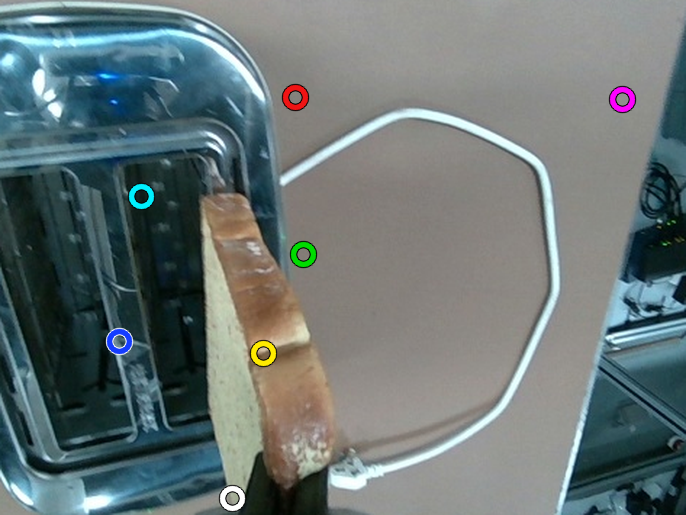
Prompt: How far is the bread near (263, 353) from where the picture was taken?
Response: 14.6 cm.

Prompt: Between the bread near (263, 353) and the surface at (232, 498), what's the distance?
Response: 8.9 cm.

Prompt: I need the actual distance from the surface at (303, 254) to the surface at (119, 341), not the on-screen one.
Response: 23.4 cm.

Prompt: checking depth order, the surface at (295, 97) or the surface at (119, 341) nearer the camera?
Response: The surface at (119, 341).

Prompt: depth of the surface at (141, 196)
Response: 23.9 cm.

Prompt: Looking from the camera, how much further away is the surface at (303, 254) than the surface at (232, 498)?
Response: 27.0 cm.

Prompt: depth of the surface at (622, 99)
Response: 52.7 cm.

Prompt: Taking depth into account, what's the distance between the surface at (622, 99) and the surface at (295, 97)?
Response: 31.3 cm.

